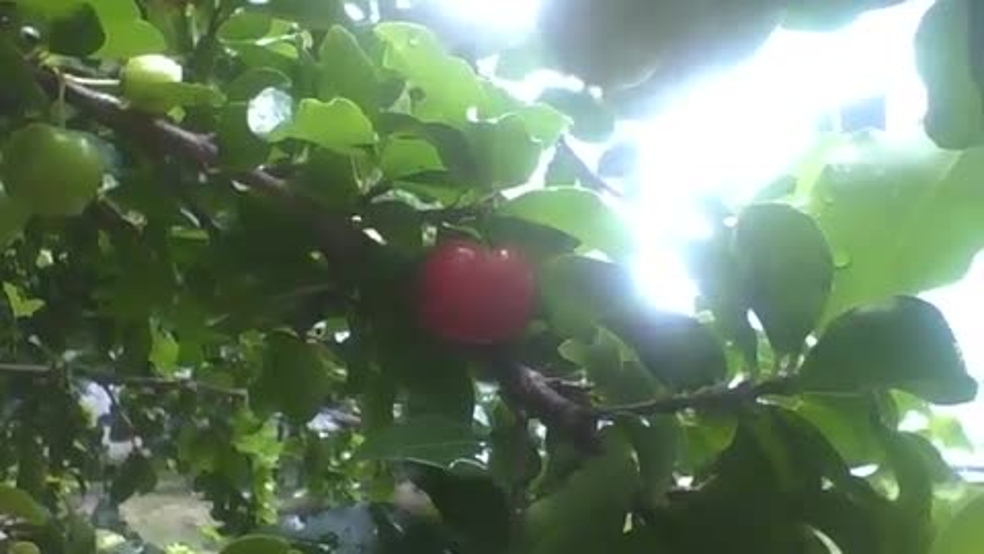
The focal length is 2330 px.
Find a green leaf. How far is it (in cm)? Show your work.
Position in the image: (890, 353)
Edge pixels: (812, 349), (962, 360)
Size in pixels = √((962 - 812)² + (360 - 349)²) = 150 px
Real size ≈ 2.6 cm
Depth = focal length · real size / size in pixels = 2330 · 2.6 / 150 = 40.4 cm
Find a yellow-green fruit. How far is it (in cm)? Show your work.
Position in the image: (150, 83)
Edge pixels: (124, 97), (177, 62)
Size in pixels = √((177 - 124)² + (97 - 62)²) = 64 px
Real size ≈ 1.3 cm
Depth = focal length · real size / size in pixels = 2330 · 1.3 / 64 = 47.3 cm
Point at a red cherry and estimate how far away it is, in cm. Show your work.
Position in the image: (476, 292)
Edge pixels: (421, 288), (534, 296)
Size in pixels = √((534 - 421)² + (296 - 288)²) = 113 px
Real size ≈ 2.2 cm
Depth = focal length · real size / size in pixels = 2330 · 2.2 / 113 = 45.4 cm
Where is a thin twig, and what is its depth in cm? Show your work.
Position in the image: (704, 399)
Edge pixels: (593, 413), (794, 386)
Size in pixels = √((794 - 593)² + (413 - 386)²) = 203 px
Real size ≈ 3.7 cm
Depth = focal length · real size / size in pixels = 2330 · 3.7 / 203 = 42.5 cm
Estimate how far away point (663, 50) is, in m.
0.290
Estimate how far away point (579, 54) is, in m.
0.291
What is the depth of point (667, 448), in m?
0.429
